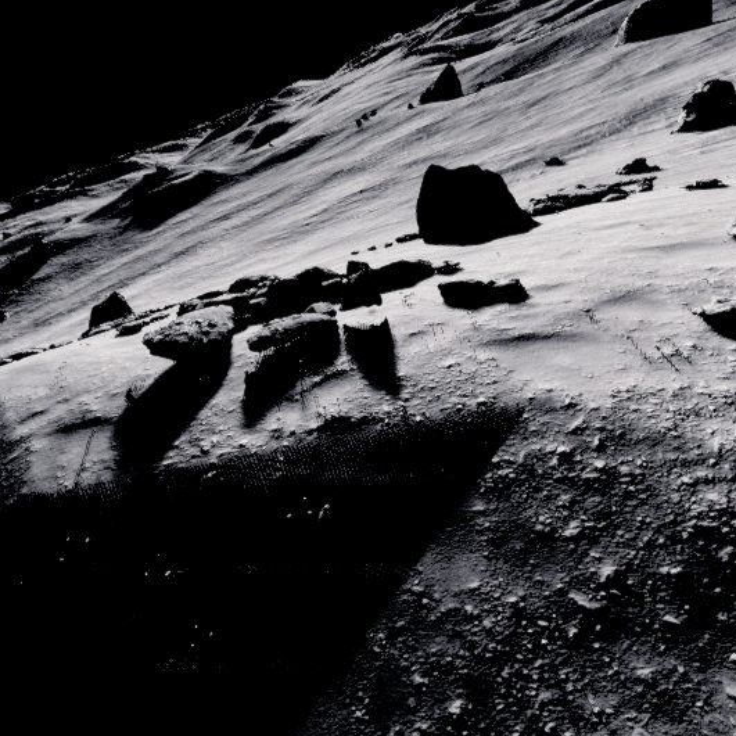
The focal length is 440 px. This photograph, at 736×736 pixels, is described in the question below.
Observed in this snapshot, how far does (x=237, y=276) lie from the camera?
128 feet

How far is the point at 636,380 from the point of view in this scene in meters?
4.14

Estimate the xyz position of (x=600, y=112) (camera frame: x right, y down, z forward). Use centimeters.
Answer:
(2326, -2526, 4618)

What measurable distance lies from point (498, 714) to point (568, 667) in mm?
512

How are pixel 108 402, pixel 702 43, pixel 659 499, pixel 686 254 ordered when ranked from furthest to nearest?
pixel 702 43, pixel 686 254, pixel 108 402, pixel 659 499

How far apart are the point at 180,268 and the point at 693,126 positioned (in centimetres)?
5497

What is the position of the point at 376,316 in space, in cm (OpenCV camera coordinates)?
(13, -77, 698)

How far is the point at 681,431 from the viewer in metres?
3.46

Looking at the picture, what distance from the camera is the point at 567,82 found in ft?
219

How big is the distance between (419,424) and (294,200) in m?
74.1

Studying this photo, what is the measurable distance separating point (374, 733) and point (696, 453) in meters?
3.00

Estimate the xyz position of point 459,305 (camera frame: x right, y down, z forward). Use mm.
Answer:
(1383, -917, 6778)

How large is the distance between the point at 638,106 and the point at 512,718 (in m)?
53.9

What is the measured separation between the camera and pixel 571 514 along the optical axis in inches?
128

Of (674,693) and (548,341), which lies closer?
(674,693)

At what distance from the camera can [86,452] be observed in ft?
17.5

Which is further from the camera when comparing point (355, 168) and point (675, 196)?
point (355, 168)

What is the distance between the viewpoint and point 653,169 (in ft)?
78.3

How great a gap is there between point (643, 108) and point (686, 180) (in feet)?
105

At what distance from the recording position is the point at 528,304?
249 inches

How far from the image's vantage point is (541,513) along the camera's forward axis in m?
3.35

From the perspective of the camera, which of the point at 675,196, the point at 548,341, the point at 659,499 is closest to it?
the point at 659,499

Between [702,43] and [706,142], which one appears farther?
[702,43]
